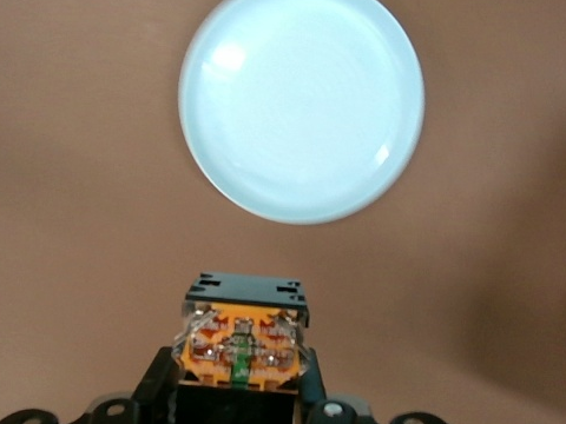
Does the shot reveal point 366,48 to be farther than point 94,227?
No

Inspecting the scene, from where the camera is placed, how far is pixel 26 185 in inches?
14.71

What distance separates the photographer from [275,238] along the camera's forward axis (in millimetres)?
389

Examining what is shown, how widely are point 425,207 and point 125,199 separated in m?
0.252

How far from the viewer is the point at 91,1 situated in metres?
0.349

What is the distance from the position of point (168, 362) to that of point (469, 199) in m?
0.316

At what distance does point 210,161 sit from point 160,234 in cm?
7.8

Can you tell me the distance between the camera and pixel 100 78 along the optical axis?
1.181ft

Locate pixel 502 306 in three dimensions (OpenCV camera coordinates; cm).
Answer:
(19.3, 8.3, 40.6)

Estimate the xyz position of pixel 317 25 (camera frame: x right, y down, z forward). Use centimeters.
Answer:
(2.6, -14.4, 35.3)

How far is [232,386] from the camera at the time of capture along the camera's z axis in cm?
12.5

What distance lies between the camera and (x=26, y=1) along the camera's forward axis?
34.7 centimetres

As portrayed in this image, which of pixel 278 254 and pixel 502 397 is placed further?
pixel 502 397

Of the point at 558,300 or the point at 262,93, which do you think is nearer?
the point at 262,93

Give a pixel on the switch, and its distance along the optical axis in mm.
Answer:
[243, 342], 128 mm

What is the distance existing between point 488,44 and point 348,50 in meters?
0.112

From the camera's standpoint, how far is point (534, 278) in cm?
40.2

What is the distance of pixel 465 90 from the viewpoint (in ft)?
1.218

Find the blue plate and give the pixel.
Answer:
(302, 95)
